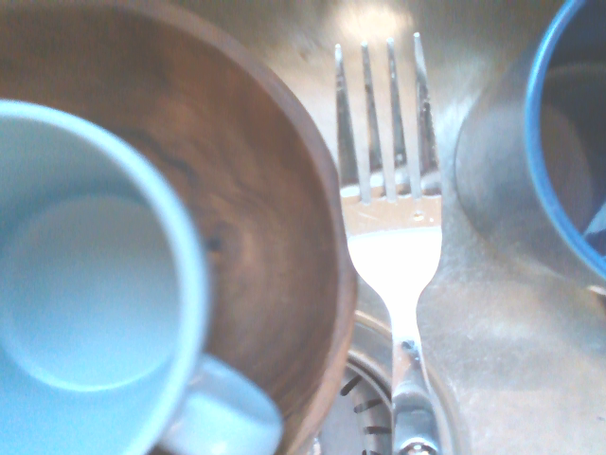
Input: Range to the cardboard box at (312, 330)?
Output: I don't see any cardboard box in this image.
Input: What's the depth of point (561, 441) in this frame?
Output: Approx. 22.6 cm.
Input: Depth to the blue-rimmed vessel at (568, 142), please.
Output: Approx. 23.8 cm.
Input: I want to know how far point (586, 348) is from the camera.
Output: Approx. 22.9 cm.
